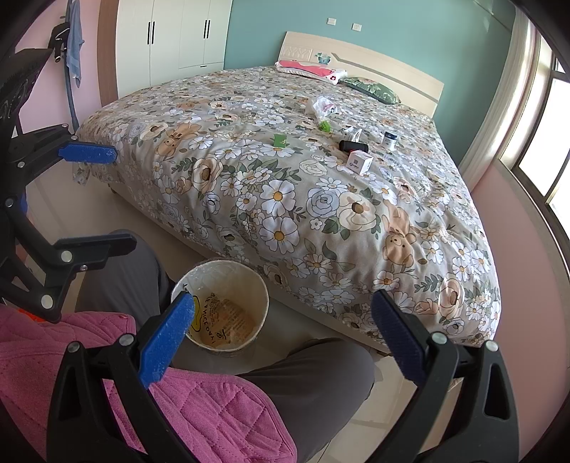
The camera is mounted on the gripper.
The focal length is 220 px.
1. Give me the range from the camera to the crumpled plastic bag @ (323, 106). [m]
It's roughly 0.729 metres from the lens.
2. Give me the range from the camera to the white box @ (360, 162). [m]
It's roughly 0.493 metres from the lens.
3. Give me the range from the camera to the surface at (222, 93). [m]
It's roughly 0.860 metres from the lens.
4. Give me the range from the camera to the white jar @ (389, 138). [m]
It's roughly 0.676 metres from the lens.
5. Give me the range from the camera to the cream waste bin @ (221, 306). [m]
It's roughly 0.732 metres from the lens.
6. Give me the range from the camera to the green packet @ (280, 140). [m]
It's roughly 0.516 metres from the lens.
